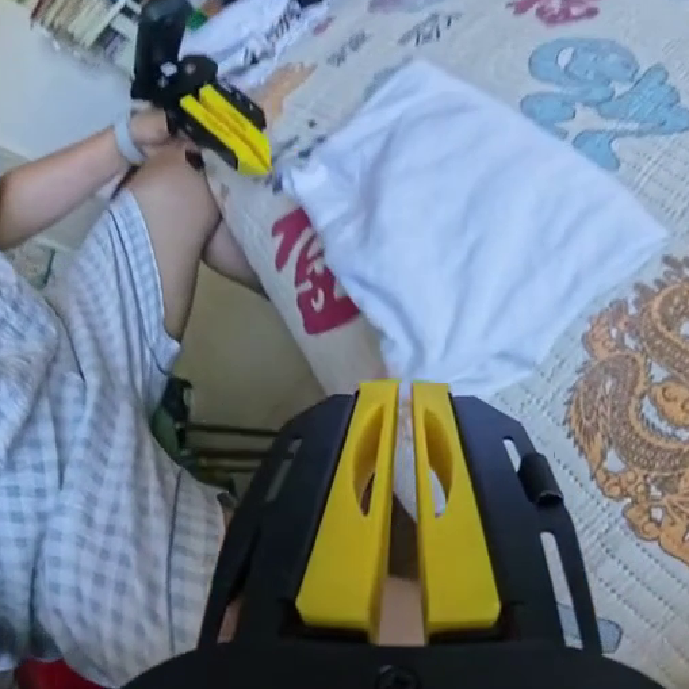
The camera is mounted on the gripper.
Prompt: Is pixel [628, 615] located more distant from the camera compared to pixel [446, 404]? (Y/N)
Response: Y

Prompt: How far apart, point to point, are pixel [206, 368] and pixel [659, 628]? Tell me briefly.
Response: I get 49 inches.

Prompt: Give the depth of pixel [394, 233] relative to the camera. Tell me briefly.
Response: Its depth is about 11 inches.

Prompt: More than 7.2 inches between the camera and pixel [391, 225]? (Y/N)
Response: Y

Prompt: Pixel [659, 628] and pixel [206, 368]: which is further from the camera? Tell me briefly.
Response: Looks like pixel [206, 368].

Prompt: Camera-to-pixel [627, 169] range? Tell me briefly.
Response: It's about 7 inches away.

